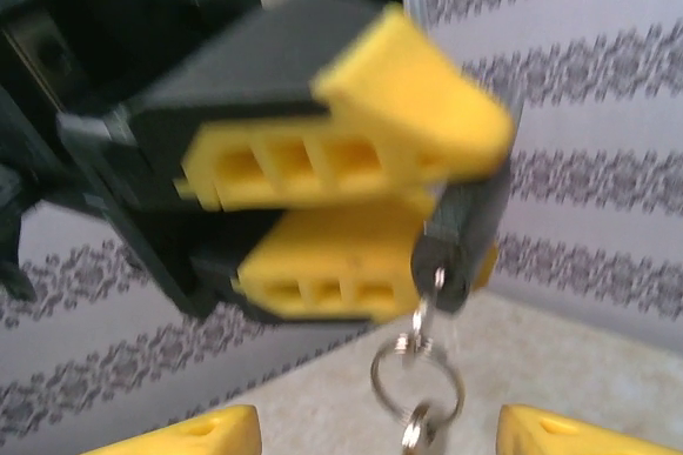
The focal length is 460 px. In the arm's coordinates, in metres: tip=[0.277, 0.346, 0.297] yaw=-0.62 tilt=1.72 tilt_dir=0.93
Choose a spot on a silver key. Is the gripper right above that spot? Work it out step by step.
Silver key: at (424, 437)
Where the gripper would land: (379, 428)
Error right in the image ≈ 0.009 m
Error up in the image ≈ -0.004 m
Image right, in the arm's axes = (cos(yaw), sin(yaw)) = (cos(-0.62), sin(-0.62)) = (0.814, -0.581)
Image up, in the arm's axes = (-sin(yaw), cos(yaw)) = (0.581, 0.814)
Move = error right × image right + error up × image up = 0.009 × (0.814, -0.581) + (-0.004) × (0.581, 0.814) = (0.005, -0.008) m
New position = tip + move = (0.277, 0.346) + (0.005, -0.008) = (0.282, 0.338) m
Distance to move = √(0.005² + (-0.008)²) = 0.009 m
Lined up (within 0.02 m)? 0.009 < 0.02, so yes
